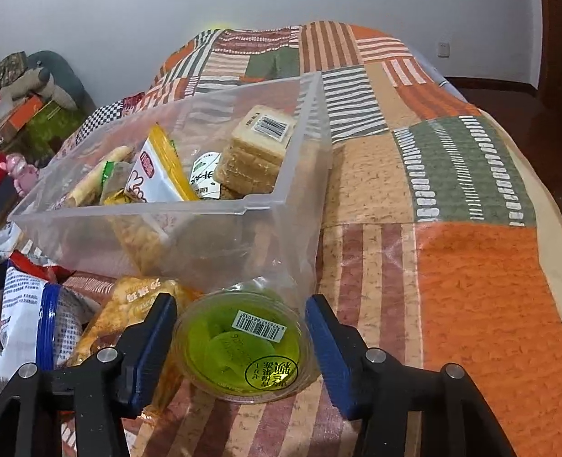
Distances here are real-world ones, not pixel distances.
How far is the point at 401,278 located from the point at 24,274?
0.207m

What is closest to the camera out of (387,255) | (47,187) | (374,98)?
(387,255)

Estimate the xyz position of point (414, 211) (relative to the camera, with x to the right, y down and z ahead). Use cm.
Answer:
(8.2, -1.0, 15.9)

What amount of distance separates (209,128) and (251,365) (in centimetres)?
19.9

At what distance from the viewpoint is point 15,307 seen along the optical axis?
93 mm

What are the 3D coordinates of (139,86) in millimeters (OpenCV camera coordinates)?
(-805, -851, 1364)

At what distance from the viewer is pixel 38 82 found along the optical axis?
39.06 inches

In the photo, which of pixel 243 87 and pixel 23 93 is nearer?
pixel 243 87

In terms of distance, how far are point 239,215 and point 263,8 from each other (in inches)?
58.09

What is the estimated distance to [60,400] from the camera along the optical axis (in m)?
0.049

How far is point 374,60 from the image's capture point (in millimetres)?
430

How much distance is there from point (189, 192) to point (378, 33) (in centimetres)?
58.1

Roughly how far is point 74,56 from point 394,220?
1.884 m

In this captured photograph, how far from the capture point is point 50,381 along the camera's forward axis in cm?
5.2

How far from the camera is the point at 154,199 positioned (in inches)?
5.58

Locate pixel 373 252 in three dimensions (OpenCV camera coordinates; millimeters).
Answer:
(54, 14, 158)

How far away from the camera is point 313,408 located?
10.4 cm

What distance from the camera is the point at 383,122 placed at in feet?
0.858

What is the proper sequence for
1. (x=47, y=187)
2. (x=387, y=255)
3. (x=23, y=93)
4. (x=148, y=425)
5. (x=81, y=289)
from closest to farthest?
1. (x=148, y=425)
2. (x=387, y=255)
3. (x=81, y=289)
4. (x=47, y=187)
5. (x=23, y=93)

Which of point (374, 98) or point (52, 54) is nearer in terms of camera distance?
point (374, 98)

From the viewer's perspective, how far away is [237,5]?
107.0cm

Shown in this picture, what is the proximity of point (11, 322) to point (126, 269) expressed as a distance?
8.5 cm

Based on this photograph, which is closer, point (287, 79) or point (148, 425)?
point (148, 425)
